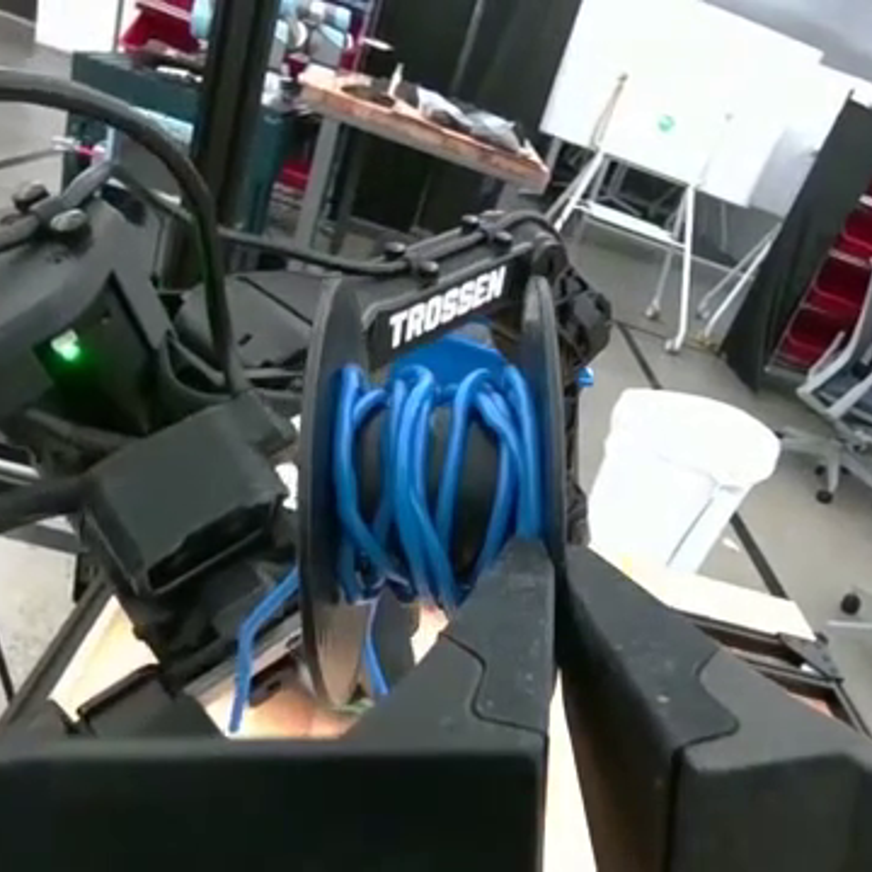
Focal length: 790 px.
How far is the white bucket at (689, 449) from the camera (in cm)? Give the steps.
Real size ~ 35.9 cm
Edges: (604, 460), (741, 499)
Size in pixels = sqrt((741 - 604)**2 + (499 - 460)**2) = 142 px
Distance from the camera = focal length * real size / size in pixels = 790 * 35.9 / 142 = 199.7 cm
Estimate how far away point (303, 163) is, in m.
2.466
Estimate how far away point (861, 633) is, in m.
2.527
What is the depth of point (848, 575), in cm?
295.9
